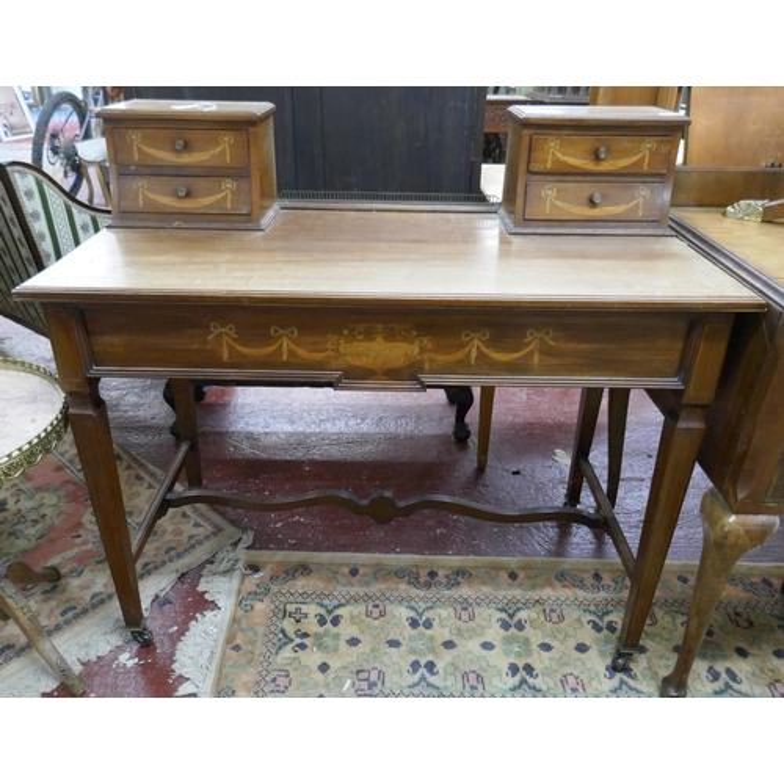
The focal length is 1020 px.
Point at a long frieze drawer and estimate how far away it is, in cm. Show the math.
Location: (389, 342)
Edges: (88, 333), (686, 347)
Apparent size = √((686 - 88)² + (347 - 333)²) = 598 px
Actual size ≈ 86.6 cm
Distance = focal length · actual size / apparent size = 1020 · 86.6 / 598 = 147.7 cm
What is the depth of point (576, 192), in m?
1.668
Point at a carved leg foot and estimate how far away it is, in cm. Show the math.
Location: (714, 576)
Edges: (670, 695), (737, 515)
Apparent size = √((737 - 670)² + (695 - 515)²) = 192 px
Actual size ≈ 29.4 cm
Distance = focal length · actual size / apparent size = 1020 · 29.4 / 192 = 156.2 cm
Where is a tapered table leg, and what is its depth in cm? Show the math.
Location: (660, 519)
Edges: (617, 670), (692, 406)
Apparent size = √((692 - 617)² + (670 - 406)²) = 274 px
Actual size ≈ 42.9 cm
Distance = focal length · actual size / apparent size = 1020 · 42.9 / 274 = 159.7 cm
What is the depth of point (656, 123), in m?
1.623
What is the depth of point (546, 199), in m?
1.670
